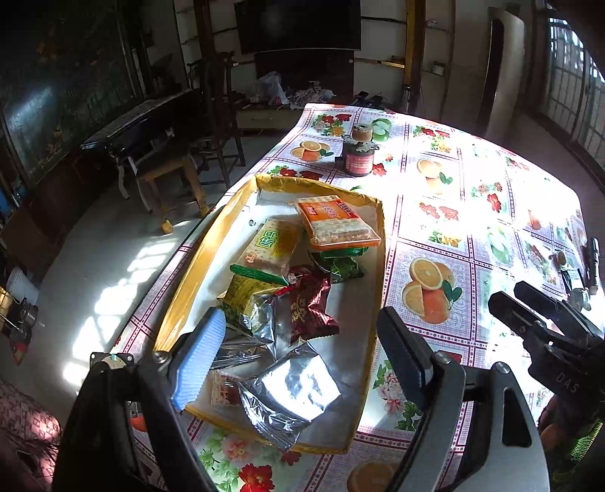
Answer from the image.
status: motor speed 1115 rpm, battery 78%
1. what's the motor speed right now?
the motor speed is 1115 rpm.
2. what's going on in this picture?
black grippers are reaching over a table with a patterned cloth, where a yellow-rimmed tray holds several packaged items.
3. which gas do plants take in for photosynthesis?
carbon dioxide
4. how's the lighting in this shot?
it's uneven, with bright sunlight on parts of the table and floor and a darker room behind.
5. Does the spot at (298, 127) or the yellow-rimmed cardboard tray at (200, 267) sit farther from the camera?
spot at (298, 127)
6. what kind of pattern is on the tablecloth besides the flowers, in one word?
fruit
